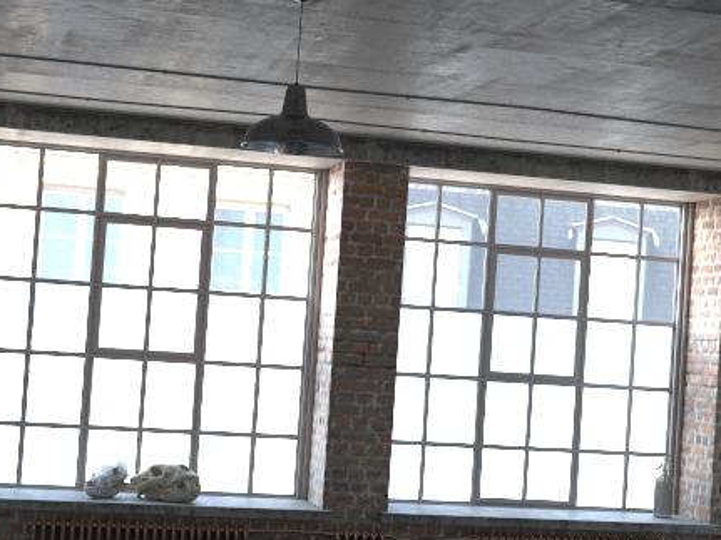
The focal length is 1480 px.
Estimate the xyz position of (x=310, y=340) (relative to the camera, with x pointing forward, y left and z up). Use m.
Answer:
(12.86, 0.43, -0.61)

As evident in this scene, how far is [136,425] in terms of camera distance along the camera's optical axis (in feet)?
41.3

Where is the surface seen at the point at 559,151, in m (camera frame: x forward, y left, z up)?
(12.24, -1.65, 0.98)

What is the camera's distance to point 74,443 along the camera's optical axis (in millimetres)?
12468

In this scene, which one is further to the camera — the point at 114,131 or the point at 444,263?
the point at 444,263

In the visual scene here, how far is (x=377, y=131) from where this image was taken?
11.8 meters

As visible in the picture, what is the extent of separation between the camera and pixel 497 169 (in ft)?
40.8

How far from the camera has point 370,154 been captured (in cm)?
1220

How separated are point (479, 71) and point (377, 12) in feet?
5.02

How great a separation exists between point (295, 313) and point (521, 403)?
2.22 metres

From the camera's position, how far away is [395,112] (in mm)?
10789

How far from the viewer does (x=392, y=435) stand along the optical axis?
40.2ft

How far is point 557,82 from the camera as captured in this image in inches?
361

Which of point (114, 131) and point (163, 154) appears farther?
point (163, 154)

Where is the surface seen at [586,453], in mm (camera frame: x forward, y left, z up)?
(13452, -2057, -1676)

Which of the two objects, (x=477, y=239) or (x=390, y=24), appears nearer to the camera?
(x=390, y=24)

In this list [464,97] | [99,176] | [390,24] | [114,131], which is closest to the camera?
[390,24]

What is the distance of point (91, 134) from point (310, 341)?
2.64 m

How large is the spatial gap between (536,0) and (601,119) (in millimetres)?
3499

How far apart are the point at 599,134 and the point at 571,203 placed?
2361mm

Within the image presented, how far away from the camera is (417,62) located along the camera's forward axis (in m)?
8.83

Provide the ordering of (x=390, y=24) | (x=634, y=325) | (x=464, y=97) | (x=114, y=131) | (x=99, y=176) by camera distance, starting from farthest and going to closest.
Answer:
1. (x=634, y=325)
2. (x=99, y=176)
3. (x=114, y=131)
4. (x=464, y=97)
5. (x=390, y=24)

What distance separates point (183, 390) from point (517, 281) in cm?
315
